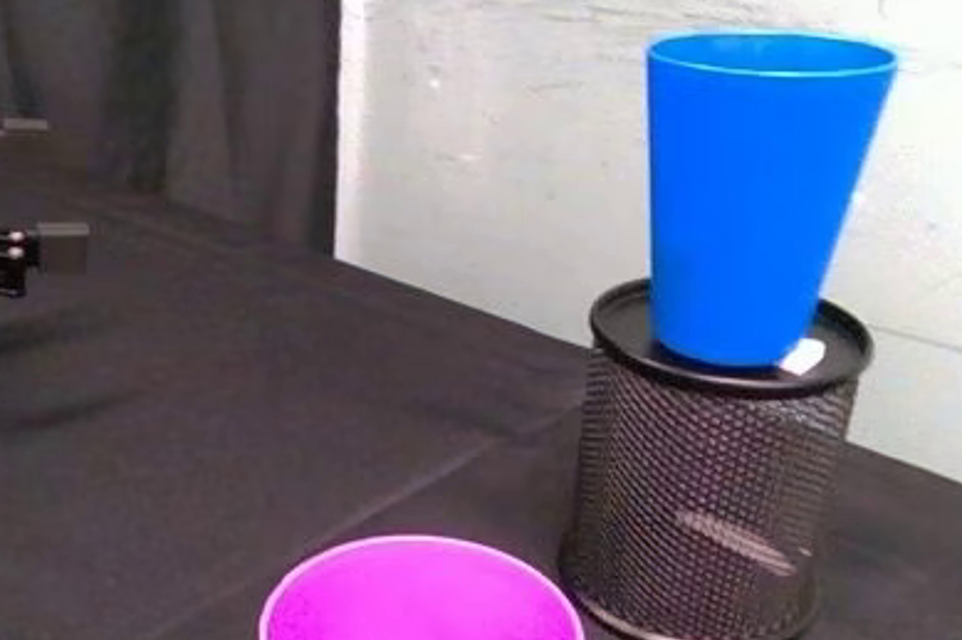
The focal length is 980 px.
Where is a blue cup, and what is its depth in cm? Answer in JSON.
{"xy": [762, 119], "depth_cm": 23.3}
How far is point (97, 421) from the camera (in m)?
0.44
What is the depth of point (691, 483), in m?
0.28
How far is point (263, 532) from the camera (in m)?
0.36
